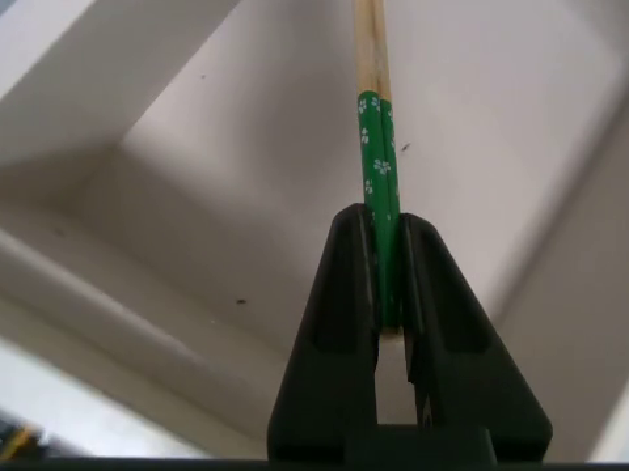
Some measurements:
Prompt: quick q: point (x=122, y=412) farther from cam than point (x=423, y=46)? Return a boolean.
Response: false

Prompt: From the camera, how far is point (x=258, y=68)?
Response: 27.7 cm

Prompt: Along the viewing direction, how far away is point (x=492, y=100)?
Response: 31.0 cm

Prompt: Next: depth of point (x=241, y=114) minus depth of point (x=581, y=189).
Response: -5.3 cm

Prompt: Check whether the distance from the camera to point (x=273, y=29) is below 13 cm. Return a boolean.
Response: false

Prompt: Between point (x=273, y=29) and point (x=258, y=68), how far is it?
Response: 2.8 cm

